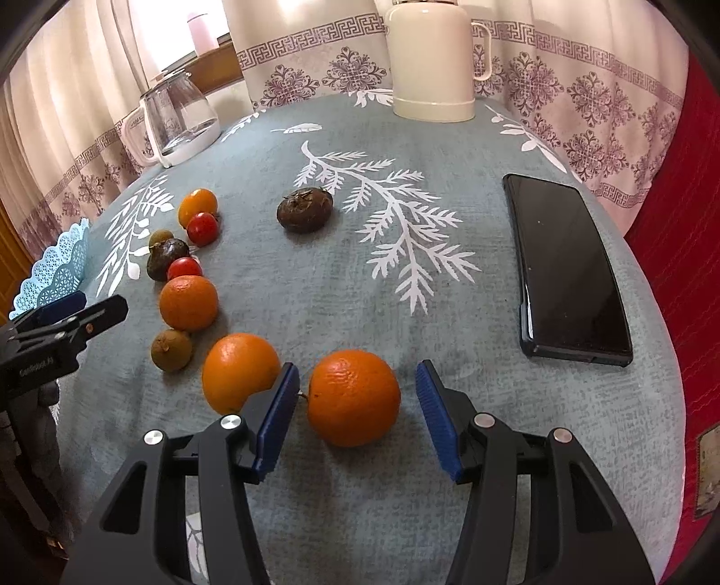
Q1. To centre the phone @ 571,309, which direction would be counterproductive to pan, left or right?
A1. left

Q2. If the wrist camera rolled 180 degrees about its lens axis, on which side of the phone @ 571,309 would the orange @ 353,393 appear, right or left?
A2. right

